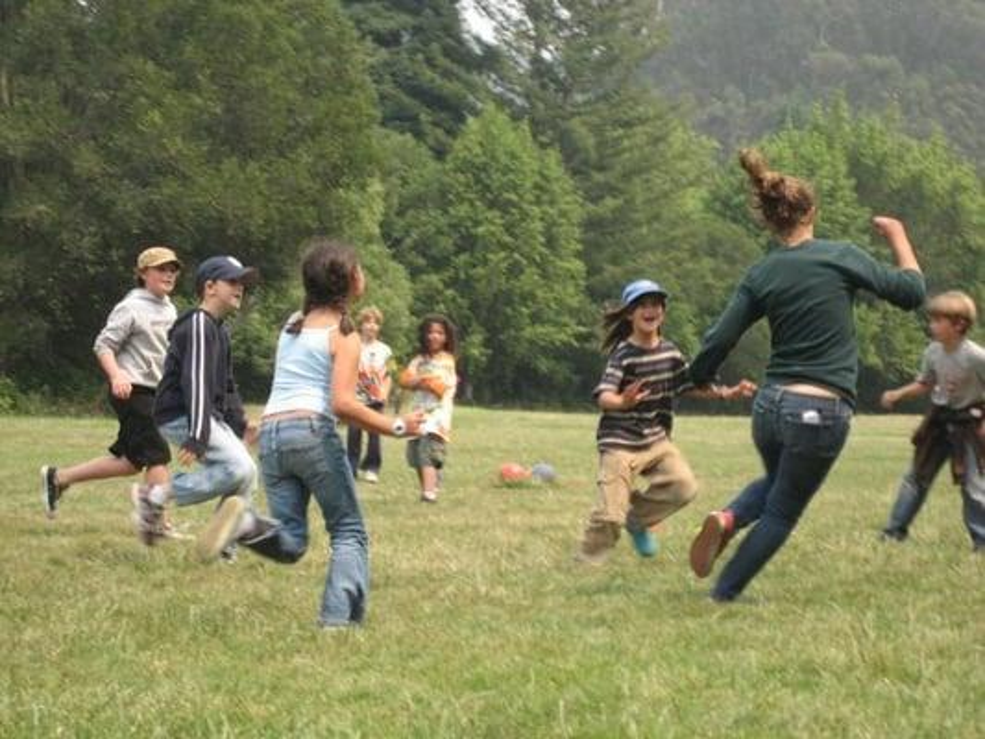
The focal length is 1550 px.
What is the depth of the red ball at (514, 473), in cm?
1570.3
